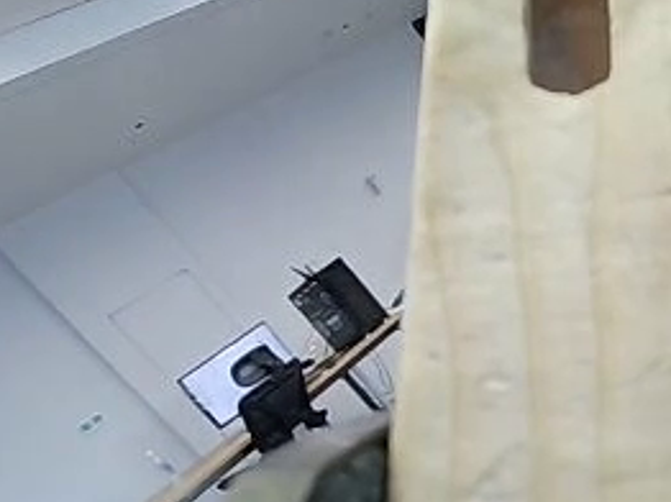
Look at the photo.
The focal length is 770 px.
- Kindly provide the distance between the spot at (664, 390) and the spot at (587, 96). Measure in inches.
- 1.6 in.
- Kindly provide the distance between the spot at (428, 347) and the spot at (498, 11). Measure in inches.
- 1.9 in.
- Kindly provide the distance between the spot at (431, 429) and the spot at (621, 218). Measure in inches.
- 1.3 in.
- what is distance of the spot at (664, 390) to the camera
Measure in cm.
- 7.4 cm.
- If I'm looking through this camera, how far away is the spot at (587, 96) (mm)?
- 96 mm.
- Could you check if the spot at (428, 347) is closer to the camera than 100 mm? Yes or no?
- Yes.
